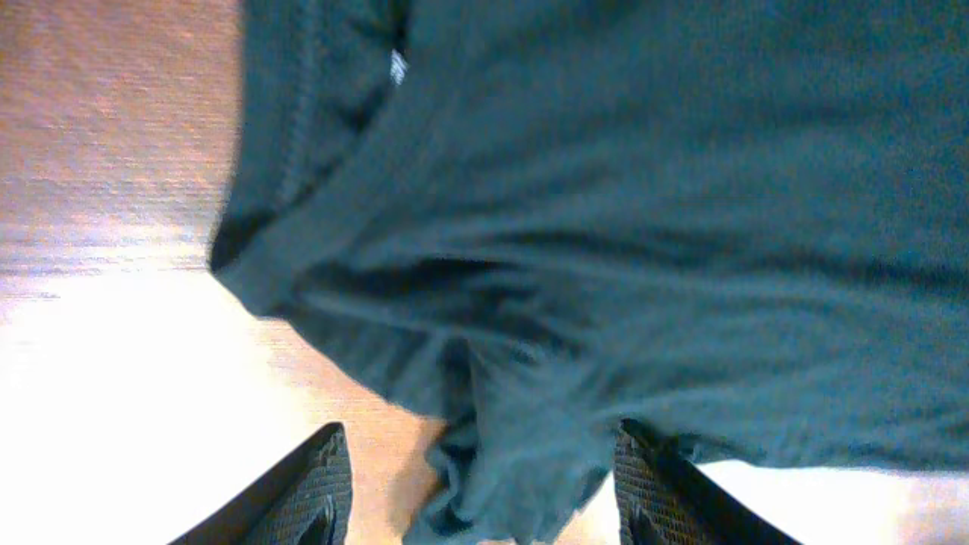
Operator: quick check: the black fabric at (586, 233) left or right of the tool tip
Robot: The black fabric at (586, 233) is positioned to the gripper's right.
Operator: depth of the black fabric at (586, 233)
[inches]
Robot: Along the camera's viewing axis, the black fabric at (586, 233) is 7.7 inches out.
